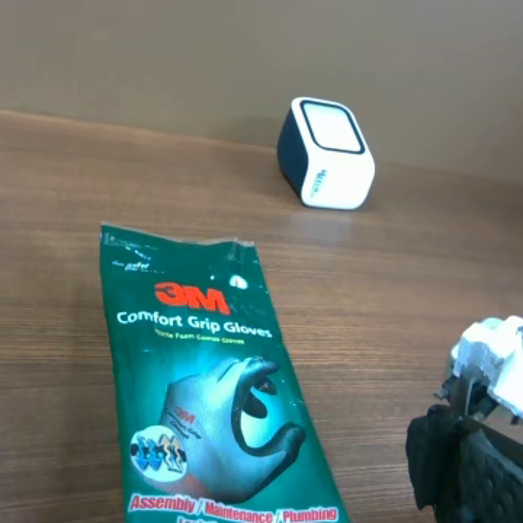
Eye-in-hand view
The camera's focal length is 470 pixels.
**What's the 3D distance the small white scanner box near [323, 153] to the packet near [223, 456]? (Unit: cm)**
37.8

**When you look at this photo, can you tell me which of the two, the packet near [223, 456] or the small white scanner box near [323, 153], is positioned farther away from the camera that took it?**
small white scanner box

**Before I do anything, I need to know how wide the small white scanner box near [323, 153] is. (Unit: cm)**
10.9

